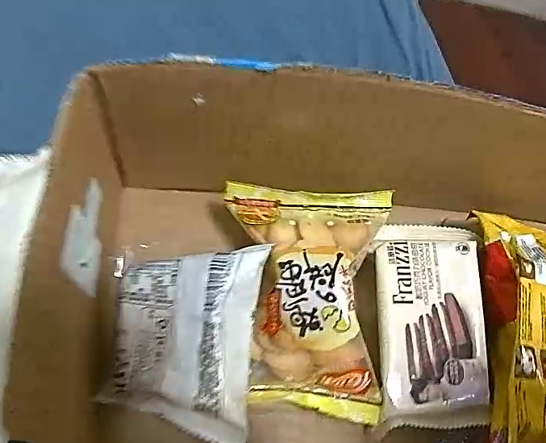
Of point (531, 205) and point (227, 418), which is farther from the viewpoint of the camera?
point (531, 205)

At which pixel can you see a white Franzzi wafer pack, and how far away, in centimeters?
[439,320], 25.7 centimeters

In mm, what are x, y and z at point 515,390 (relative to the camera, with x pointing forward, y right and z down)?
(231, 132, 85)

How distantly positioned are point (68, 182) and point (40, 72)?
27.49 inches

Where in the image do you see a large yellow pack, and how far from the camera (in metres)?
(536, 353), 0.239 metres

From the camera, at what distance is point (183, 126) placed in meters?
0.240

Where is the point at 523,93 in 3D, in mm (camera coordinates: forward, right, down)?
(1637, 929, -505)

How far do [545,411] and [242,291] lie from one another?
179 mm

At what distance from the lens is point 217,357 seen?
0.218m

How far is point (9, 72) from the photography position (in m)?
0.762

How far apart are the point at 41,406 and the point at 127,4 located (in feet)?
2.869

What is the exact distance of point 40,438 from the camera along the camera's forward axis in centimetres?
16.2

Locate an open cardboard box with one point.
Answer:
(391,135)

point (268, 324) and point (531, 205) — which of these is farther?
point (531, 205)

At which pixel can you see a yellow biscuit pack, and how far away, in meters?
(310, 304), 0.232 meters

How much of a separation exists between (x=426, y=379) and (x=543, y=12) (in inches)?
90.71

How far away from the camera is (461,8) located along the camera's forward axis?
178.1cm

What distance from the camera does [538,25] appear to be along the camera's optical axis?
6.139 feet

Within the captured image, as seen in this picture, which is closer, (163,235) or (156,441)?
(156,441)

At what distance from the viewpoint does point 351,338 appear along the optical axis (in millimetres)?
229

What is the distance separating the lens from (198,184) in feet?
0.945
